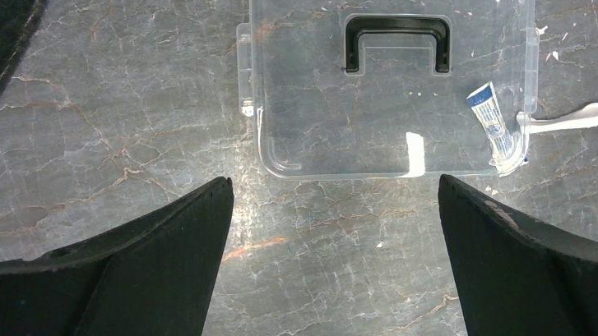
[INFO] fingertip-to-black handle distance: 0.151 meters.
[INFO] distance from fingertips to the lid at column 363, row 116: 0.148 meters.
